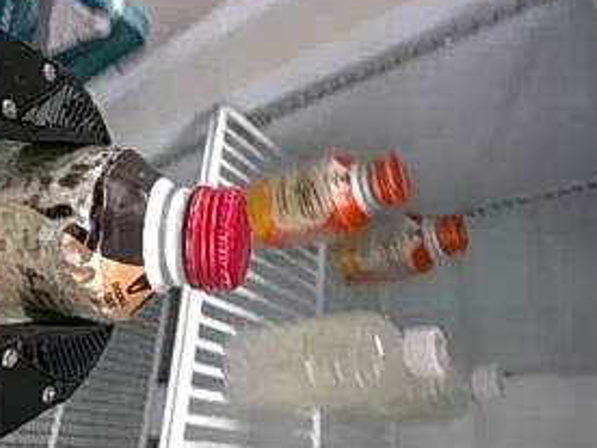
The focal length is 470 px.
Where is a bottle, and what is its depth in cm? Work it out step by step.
Location: (24, 230)
Edge pixels: (57, 311), (61, 145)
Size in pixels = √((61 - 57)² + (311 - 145)²) = 166 px
True size ≈ 6.1 cm
Distance = focal length × true size / size in pixels = 470 × 6.1 / 166 = 17.3 cm
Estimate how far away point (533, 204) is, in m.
0.539
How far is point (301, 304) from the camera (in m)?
0.452
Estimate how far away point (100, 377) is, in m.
0.769
